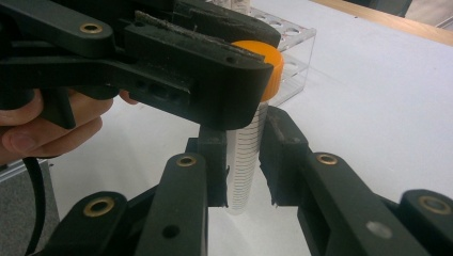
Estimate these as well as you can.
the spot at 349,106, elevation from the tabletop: 0 millimeters
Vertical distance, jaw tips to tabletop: 90 millimeters
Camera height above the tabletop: 178 millimeters
